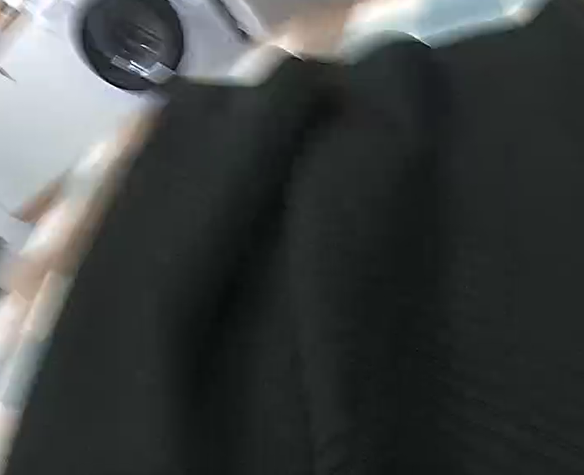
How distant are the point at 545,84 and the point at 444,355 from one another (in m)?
0.161

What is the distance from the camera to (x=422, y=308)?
0.170 m

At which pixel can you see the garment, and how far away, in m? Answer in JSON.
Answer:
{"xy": [527, 311], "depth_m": 0.155}

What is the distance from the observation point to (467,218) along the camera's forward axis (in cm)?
19.5

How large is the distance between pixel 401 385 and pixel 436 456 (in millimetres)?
25

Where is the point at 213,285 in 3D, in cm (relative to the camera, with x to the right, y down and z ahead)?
(-3.2, 1.9, 21.2)

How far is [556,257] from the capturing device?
0.533 ft

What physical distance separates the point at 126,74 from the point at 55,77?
1.531 ft

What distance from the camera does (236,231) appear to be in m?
0.226

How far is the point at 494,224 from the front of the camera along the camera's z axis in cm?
18.6

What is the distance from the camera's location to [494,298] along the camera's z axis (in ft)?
0.538

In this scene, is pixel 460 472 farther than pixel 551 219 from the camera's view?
No

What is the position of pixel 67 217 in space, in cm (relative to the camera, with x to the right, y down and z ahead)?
(-25.9, -3.7, 56.0)

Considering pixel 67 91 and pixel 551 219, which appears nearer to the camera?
pixel 551 219

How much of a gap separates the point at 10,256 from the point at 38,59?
4.388ft

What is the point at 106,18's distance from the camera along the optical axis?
1.967 m

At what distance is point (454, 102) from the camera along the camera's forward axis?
249 mm

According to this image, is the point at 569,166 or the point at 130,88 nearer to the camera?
the point at 569,166
